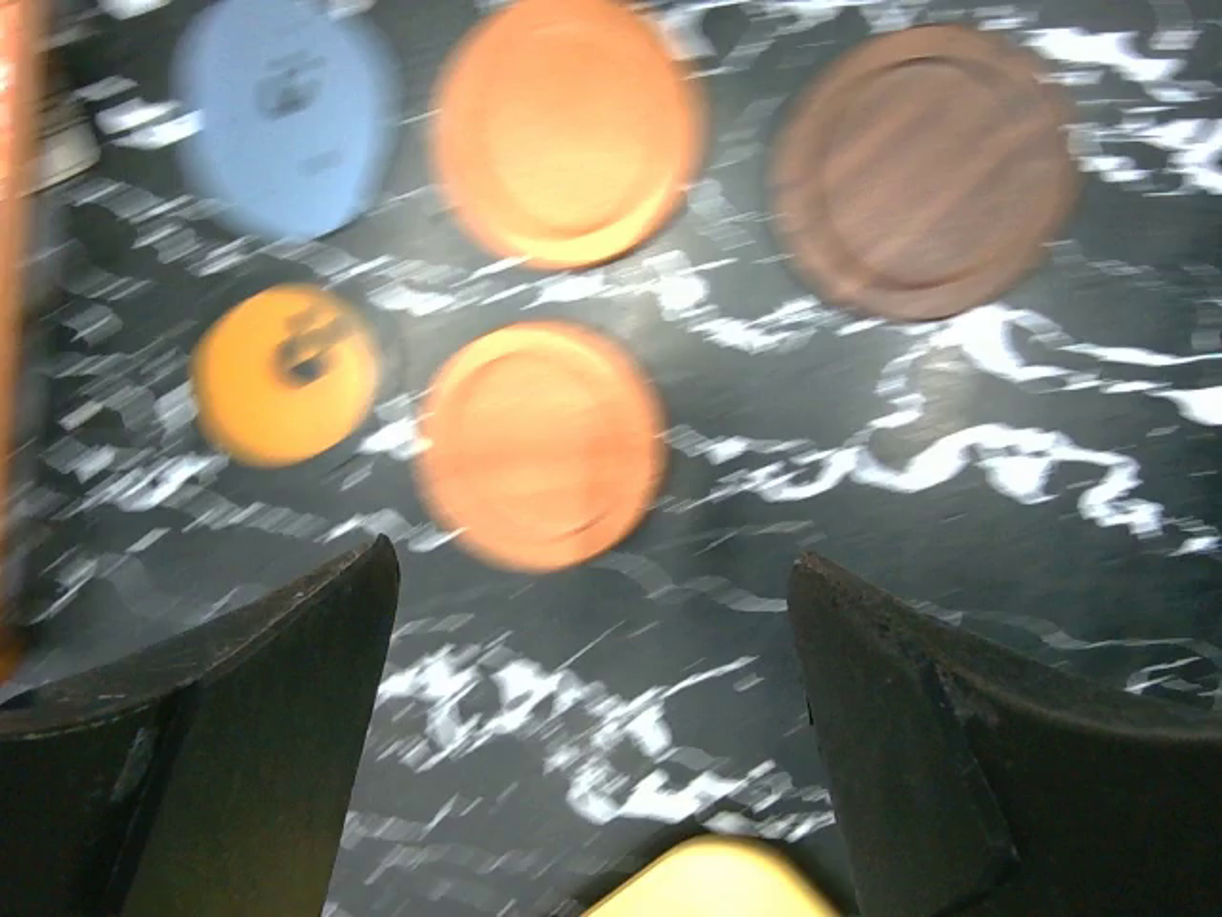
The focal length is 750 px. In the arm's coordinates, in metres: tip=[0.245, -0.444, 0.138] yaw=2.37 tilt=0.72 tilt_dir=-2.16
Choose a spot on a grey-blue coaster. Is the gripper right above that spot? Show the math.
Grey-blue coaster: pixel (281, 115)
Spot straight below the gripper: (647, 464)
Error right in the image ~ -0.136 m
Error up in the image ~ 0.124 m
Image right, in the arm's axes = (cos(yaw), sin(yaw)) = (cos(2.37), sin(2.37)) = (-0.717, 0.697)
Image up, in the arm's axes = (-sin(yaw), cos(yaw)) = (-0.697, -0.717)
Move = error right * image right + error up * image up = -0.136 * (-0.717, 0.697) + 0.124 * (-0.697, -0.717) = (0.011, -0.184) m
New position = tip + move = (0.245, -0.444) + (0.011, -0.184) = (0.256, -0.628) m
Length of the move = sqrt(0.011**2 + (-0.184)**2) = 0.184 m
Lined up (within 0.02 m)? 0.184 >= 0.02, so no
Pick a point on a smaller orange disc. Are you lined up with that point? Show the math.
Smaller orange disc: pixel (287, 375)
Spot straight below the gripper: (647, 464)
Error right in the image ~ -0.142 m
Error up in the image ~ 0.030 m
Image right, in the arm's axes = (cos(yaw), sin(yaw)) = (cos(2.37), sin(2.37)) = (-0.717, 0.697)
Image up, in the arm's axes = (-sin(yaw), cos(yaw)) = (-0.697, -0.717)
Move = error right * image right + error up * image up = -0.142 * (-0.717, 0.697) + 0.030 * (-0.697, -0.717) = (0.081, -0.120) m
New position = tip + move = (0.245, -0.444) + (0.081, -0.120) = (0.326, -0.564) m
Length of the move = sqrt(0.081**2 + (-0.120)**2) = 0.145 m
Lined up (within 0.02 m)? 0.145 >= 0.02, so no
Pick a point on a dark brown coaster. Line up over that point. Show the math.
Dark brown coaster: pixel (923, 169)
Spot straight below the gripper: (647, 464)
Error right in the image ~ 0.085 m
Error up in the image ~ 0.096 m
Image right, in the arm's axes = (cos(yaw), sin(yaw)) = (cos(2.37), sin(2.37)) = (-0.717, 0.697)
Image up, in the arm's axes = (-sin(yaw), cos(yaw)) = (-0.697, -0.717)
Move = error right * image right + error up * image up = 0.085 * (-0.717, 0.697) + 0.096 * (-0.697, -0.717) = (-0.128, -0.010) m
New position = tip + move = (0.245, -0.444) + (-0.128, -0.010) = (0.117, -0.454) m
Length of the move = sqrt((-0.128)**2 + (-0.010)**2) = 0.128 m
Lined up to begin with (within 0.02 m)? 0.128 >= 0.02, so no
